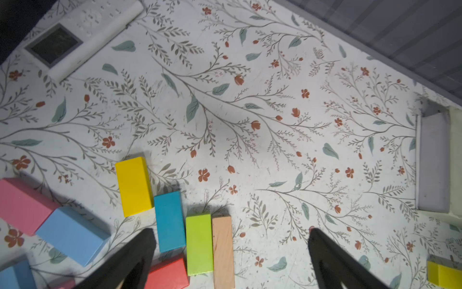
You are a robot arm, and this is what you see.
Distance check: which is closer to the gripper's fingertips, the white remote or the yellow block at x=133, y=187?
The yellow block.
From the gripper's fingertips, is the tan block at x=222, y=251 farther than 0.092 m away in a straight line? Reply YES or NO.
YES.
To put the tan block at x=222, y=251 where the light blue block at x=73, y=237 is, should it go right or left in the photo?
Left.
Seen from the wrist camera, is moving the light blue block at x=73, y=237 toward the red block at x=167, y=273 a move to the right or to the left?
Right.
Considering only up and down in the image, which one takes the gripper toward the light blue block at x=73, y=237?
Down.
